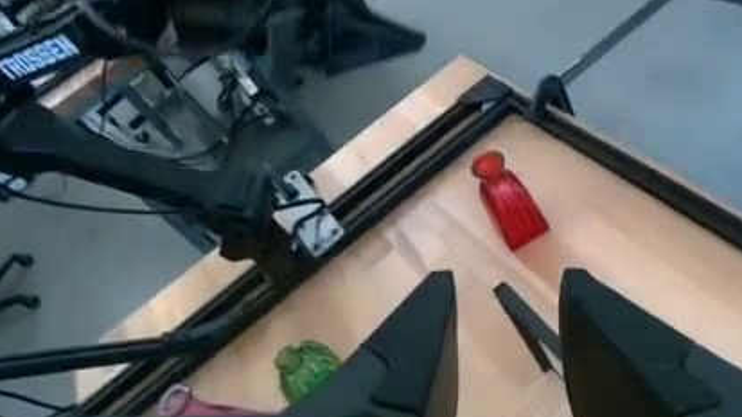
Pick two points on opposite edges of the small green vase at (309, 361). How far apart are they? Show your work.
Actual span: about 5.6 cm
Edge pixels: (281, 381), (329, 349)
Span in the image = sqrt((329 - 281)^2 + (381 - 349)^2) = 58 px
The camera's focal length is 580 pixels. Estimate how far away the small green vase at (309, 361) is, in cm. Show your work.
Depth = focal length * actual span / span in the image = 580 * 5.6 / 58 = 56.0 cm
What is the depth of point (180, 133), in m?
2.626
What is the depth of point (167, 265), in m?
2.252
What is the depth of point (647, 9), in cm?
221.3
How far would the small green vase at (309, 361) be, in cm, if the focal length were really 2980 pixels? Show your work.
Depth = focal length * actual span / span in the image = 2980 * 5.6 / 58 = 287.7 cm
